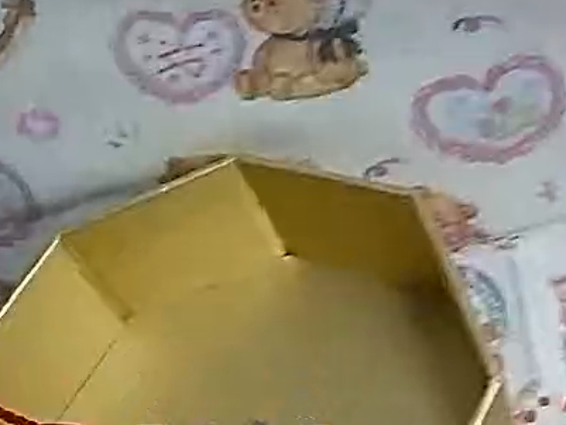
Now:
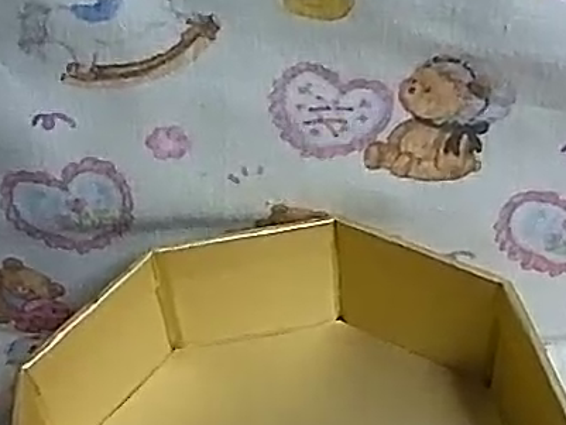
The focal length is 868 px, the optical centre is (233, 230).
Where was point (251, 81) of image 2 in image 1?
[89, 44]
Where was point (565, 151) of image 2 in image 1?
[457, 29]
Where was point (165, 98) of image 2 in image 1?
[16, 83]
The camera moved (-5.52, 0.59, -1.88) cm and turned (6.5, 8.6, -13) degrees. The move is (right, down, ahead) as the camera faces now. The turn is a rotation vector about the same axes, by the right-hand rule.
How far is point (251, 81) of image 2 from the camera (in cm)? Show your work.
In image 1: (89, 44)
Lens distortion: small
Corrected for the turn = (89, 44) rotated by (-6.5, -8.6, 13) degrees = (-8, 97)
Parallax in x = -8 - 251 = -259 px
Pixels from centre = -8 - 233 = -241 px
Depth = (focal length * move right - pixels from centre * move ahead) / parallax = (868 * (-5.52) - (-241) * (-1.88)) / (-259) = (-4791.36 - 453.08) / (-259) = -5244.44 / (-259) = 20.2 cm
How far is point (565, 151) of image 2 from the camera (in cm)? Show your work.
In image 1: (457, 29)
Lens distortion: too large to triangulate
Estimated depth ~ 20.1 cm
